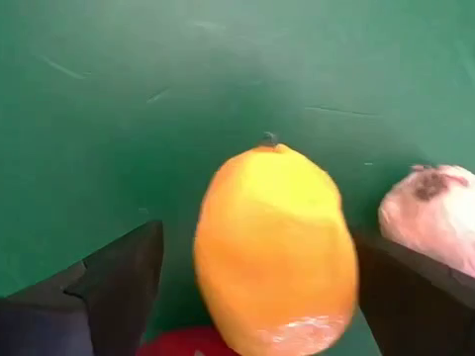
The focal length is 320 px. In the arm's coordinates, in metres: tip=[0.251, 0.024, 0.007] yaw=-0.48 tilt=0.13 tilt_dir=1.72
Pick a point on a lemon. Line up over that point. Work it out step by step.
Lemon: at (275, 252)
Where the gripper would land: (257, 235)
Offset right in the image ≈ 0.004 m
Offset up in the image ≈ 0.008 m (measured in the arm's xy plane; from this camera angle, the point appears below the landing spot)
Image right, in the arm's axes = (cos(yaw), sin(yaw)) = (cos(-0.48), sin(-0.48)) = (0.887, -0.462)
Image up, in the arm's axes = (-sin(yaw), cos(yaw)) = (0.462, 0.887)
Move = offset right · image right + offset up · image up = 0.004 · (0.887, -0.462) + 0.008 · (0.462, 0.887) = (0.007, 0.005) m
Target = tip + move = (0.251, 0.024) + (0.007, 0.005) = (0.258, 0.029) m
Length of the move = √(0.007² + 0.005²) = 0.009 m
Lined up already (within 0.02 m)? 0.009 < 0.02, so yes
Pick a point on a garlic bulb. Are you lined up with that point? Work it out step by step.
Garlic bulb: at (458, 222)
Where the gripper would land: (257, 235)
Offset right in the image ≈ 0.053 m
Offset up in the image ≈ 0.012 m
Image right, in the arm's axes = (cos(yaw), sin(yaw)) = (cos(-0.48), sin(-0.48)) = (0.887, -0.462)
Image up, in the arm's axes = (-sin(yaw), cos(yaw)) = (0.462, 0.887)
Move = offset right · image right + offset up · image up = 0.053 · (0.887, -0.462) + 0.012 · (0.462, 0.887) = (0.053, -0.014) m
Target = tip + move = (0.251, 0.024) + (0.053, -0.014) = (0.304, 0.010) m
Length of the move = √(0.053² + (-0.014)²) = 0.055 m
Lined up (within 0.02 m)? 0.055 ≥ 0.02, so no
